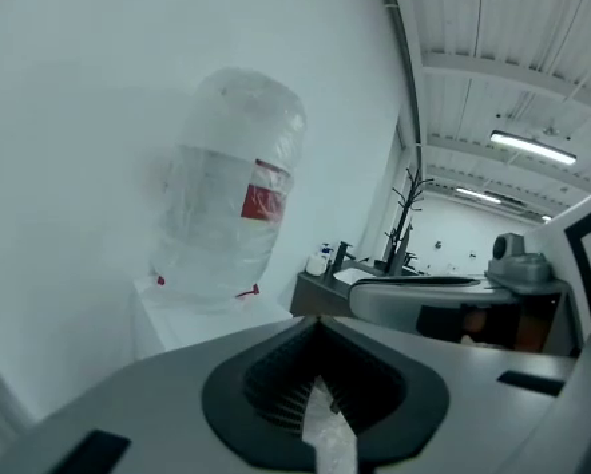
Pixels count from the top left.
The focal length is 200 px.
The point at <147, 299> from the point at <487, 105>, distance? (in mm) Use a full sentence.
distance from the point at <147, 299> to the point at <487, 105> is roughly 3201 millimeters
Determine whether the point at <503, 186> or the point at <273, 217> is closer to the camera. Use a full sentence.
In the depth comparison of the point at <503, 186> and the point at <273, 217>, the closer one is the point at <273, 217>.
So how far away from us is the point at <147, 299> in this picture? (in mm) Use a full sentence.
The point at <147, 299> is at a depth of 376 millimeters.
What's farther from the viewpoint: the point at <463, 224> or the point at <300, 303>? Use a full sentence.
Looking at the point at <463, 224> and the point at <300, 303>, the one further back is the point at <463, 224>.
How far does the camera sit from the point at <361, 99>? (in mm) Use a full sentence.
Looking through the camera, the point at <361, 99> is about 1053 millimeters away.
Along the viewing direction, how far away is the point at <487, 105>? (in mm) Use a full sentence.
Seen from the camera, the point at <487, 105> lies at a depth of 1451 millimeters.
